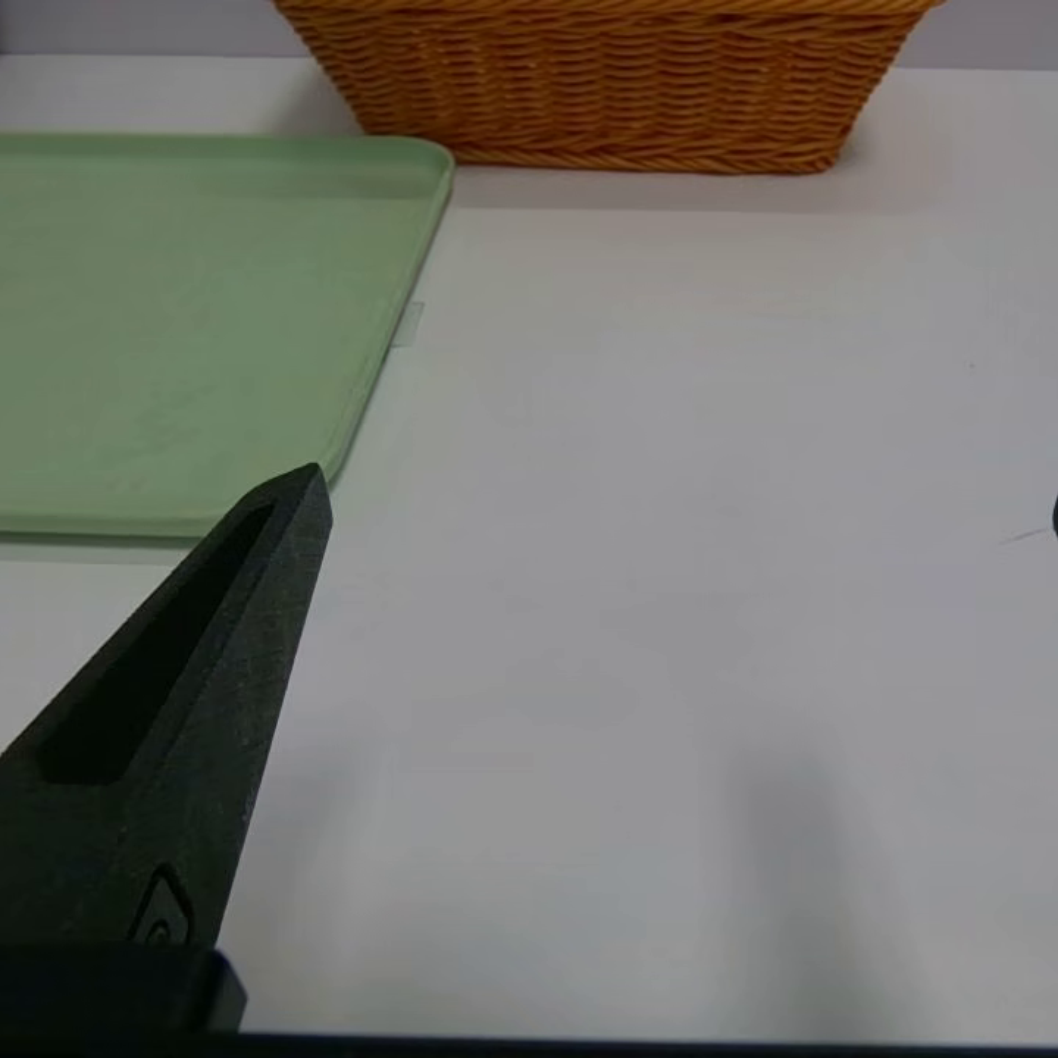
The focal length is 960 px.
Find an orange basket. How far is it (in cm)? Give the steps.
Location: (675, 85)
Opposite edges: (337, 86), (875, 86)
Apparent size = 875 - 337 = 538 px
Real size ~ 23.6 cm
Depth = focal length * real size / apparent size = 960 * 23.6 / 538 = 42.1 cm
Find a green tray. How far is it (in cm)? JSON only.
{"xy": [15, 332], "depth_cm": 34.2}
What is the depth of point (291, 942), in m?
0.184
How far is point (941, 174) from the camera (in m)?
0.449
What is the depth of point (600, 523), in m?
0.272
